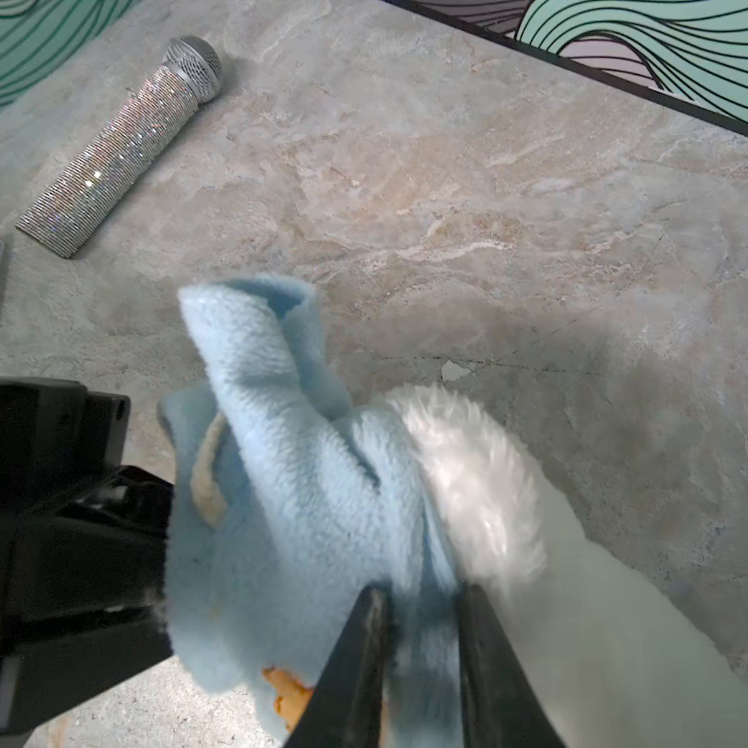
**The glitter microphone should sit in the middle of the final image. Adding canvas is not allowed, only trimming: which side, left or right?**
Right

**If the photo were flipped horizontally, which side would the glitter microphone be on, left or right?**
Right

